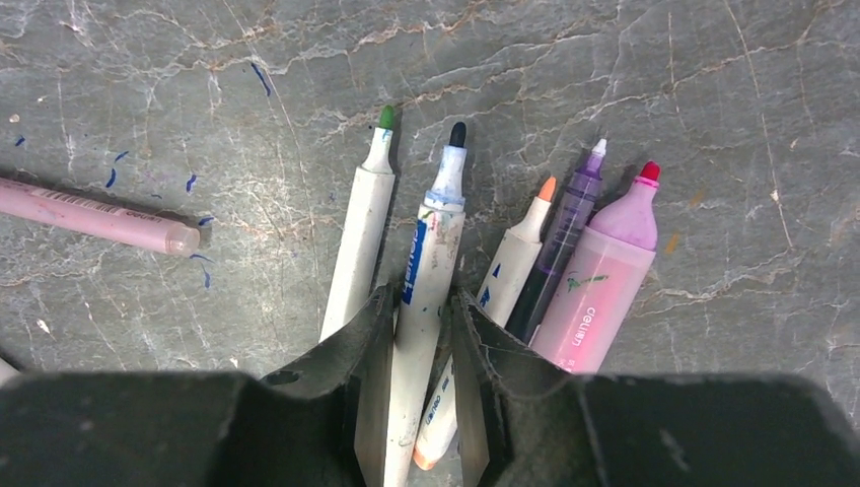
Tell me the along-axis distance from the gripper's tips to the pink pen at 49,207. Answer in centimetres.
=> 1.6
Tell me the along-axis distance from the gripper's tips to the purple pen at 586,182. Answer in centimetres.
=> 2.0
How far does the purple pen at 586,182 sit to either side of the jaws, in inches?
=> right 2.0
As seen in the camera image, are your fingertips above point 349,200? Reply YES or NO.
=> NO
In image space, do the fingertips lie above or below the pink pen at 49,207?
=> below
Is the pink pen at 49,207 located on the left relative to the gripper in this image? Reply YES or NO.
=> YES
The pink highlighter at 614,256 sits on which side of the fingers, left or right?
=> right
